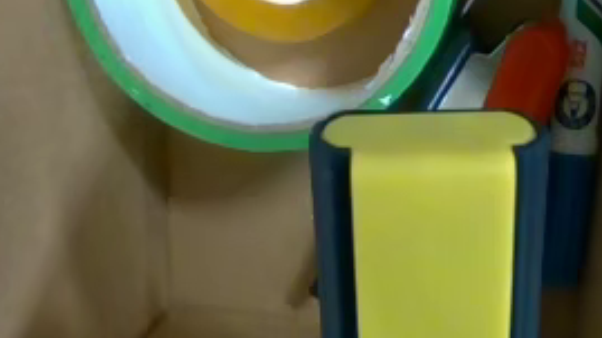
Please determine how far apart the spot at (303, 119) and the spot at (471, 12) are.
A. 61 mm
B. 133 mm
A. 61 mm
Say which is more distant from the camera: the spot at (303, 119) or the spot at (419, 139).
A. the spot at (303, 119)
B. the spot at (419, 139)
A. the spot at (303, 119)
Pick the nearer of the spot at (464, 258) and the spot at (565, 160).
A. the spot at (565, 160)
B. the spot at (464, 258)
B. the spot at (464, 258)
